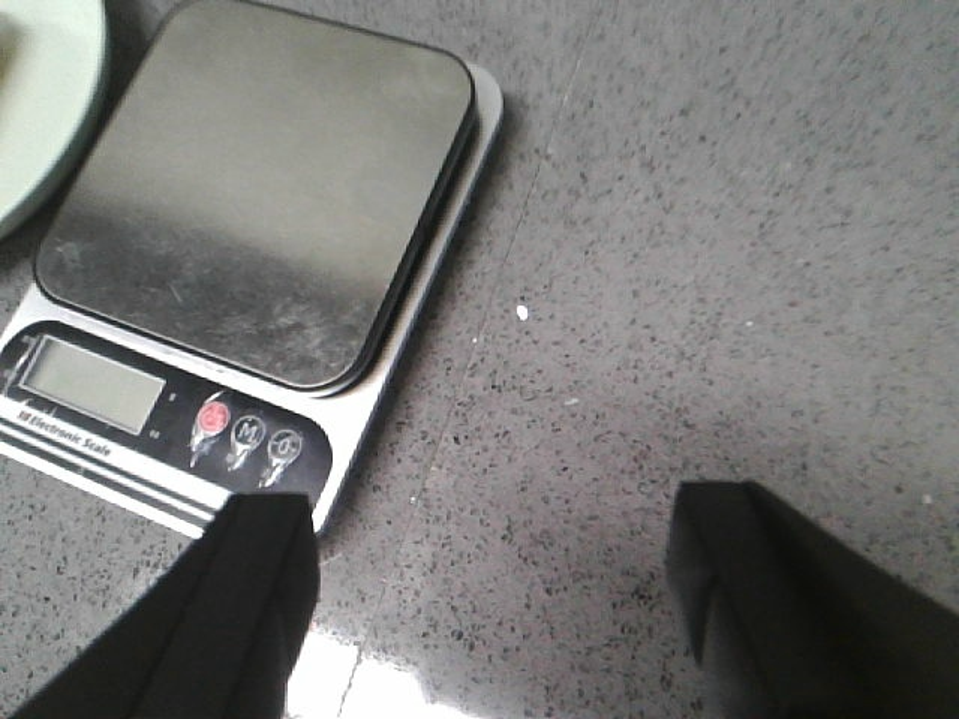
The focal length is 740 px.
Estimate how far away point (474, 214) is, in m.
0.304
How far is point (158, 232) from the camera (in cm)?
27.5
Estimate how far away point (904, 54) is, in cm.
30.8
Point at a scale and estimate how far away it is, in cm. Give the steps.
Location: (241, 250)
Opposite edges: (72, 187), (408, 334)
Size in the image = √((408 - 72)² + (334 - 187)²) = 367 px
Actual size ≈ 14.2 cm
Distance from the camera = focal length × actual size / size in the image = 740 × 14.2 / 367 = 28.6 cm
